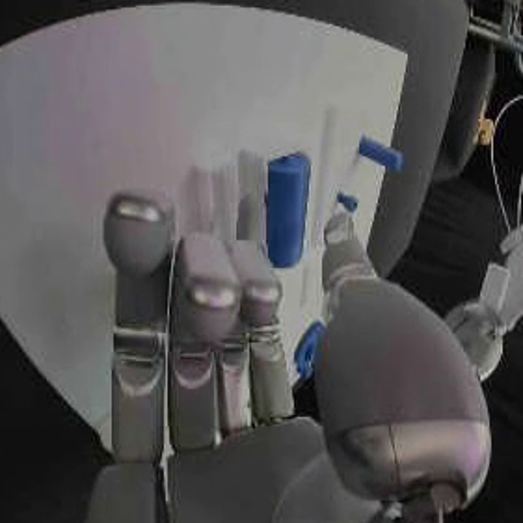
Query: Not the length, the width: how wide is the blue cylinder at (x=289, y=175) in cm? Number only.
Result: 2.4
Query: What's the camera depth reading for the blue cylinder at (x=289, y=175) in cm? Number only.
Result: 13.3
